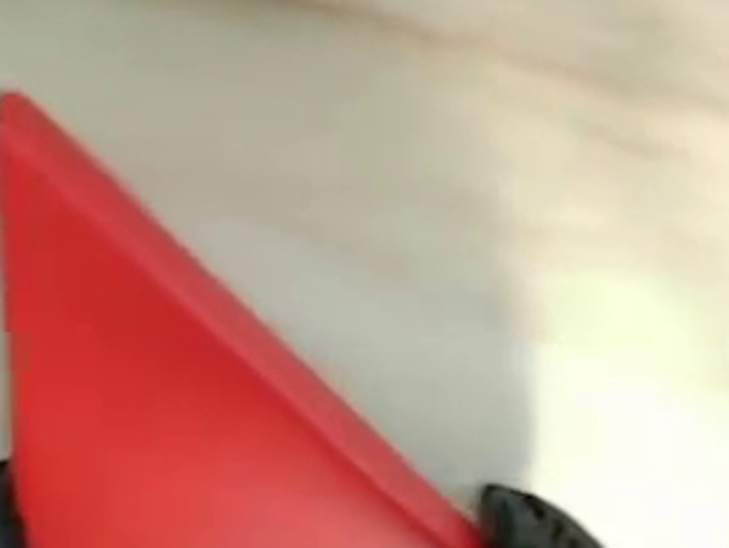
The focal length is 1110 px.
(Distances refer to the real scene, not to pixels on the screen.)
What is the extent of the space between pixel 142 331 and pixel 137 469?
0.014 m

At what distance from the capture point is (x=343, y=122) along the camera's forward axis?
0.312 feet

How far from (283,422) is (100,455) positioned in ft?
0.057

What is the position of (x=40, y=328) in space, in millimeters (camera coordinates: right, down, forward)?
(-28, 5, 95)

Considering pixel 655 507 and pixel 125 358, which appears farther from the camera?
pixel 655 507

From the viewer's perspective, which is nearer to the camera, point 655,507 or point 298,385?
point 298,385

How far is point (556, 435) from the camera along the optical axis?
0.114m

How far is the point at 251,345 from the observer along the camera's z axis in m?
0.097

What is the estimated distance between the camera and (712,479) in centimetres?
11.8

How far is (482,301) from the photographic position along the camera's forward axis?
105mm

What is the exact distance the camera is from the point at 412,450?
4.47 inches

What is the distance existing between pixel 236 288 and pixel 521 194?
0.027 metres

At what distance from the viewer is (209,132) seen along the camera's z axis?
0.095m

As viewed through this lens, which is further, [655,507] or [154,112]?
[655,507]

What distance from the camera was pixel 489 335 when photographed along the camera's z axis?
107 mm

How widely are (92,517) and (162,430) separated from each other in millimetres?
12

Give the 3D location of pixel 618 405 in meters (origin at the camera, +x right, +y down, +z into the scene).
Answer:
(0.025, 0.013, 0.112)

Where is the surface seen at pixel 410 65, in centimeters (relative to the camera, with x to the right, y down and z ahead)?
(0.4, -1.7, 9.3)

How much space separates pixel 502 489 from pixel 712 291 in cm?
2.8

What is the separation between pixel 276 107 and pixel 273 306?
1.9cm

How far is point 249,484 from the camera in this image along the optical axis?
10.1cm
